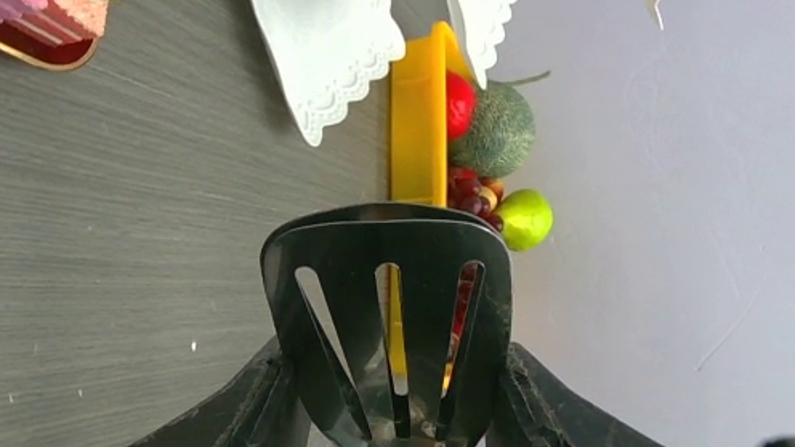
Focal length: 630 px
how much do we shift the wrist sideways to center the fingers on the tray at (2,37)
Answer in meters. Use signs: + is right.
-0.164

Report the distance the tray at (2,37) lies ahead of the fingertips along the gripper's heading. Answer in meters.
0.158

